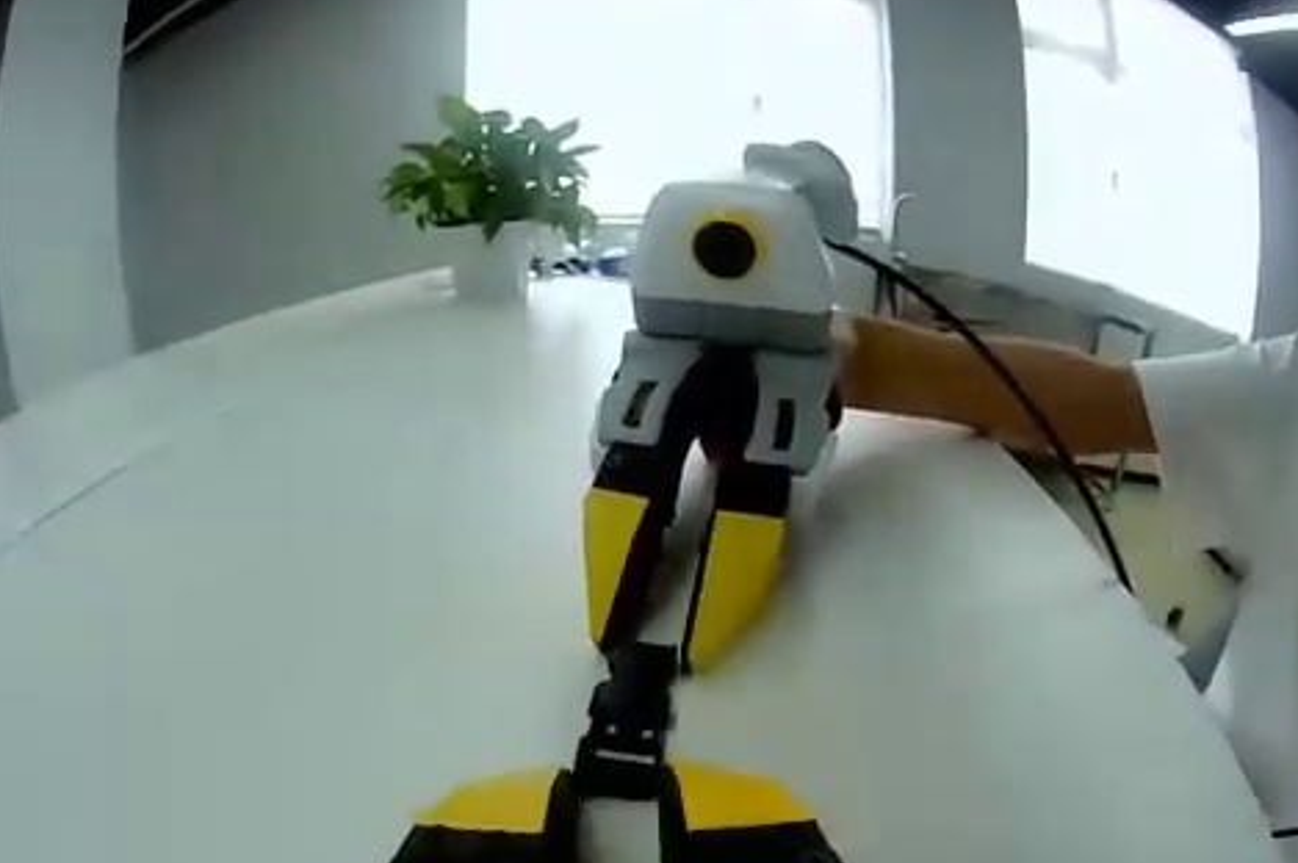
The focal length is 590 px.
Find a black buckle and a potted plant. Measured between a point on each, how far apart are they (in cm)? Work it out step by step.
Black buckle: at (621, 748), depth ~ 12.5 cm
Potted plant: at (499, 181), depth ~ 85.6 cm
Difference in the image plane ~ 60.0 cm
Depth difference = 85.6 - 12.5 = 73.1 cm
Total distance = sqrt(difference in the image plane**2 + depth difference**2) = sqrt(60.0**2 + 73.1**2) = 94.6 cm
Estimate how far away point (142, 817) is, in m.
0.101
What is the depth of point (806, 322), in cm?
17.9
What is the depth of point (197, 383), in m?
0.520
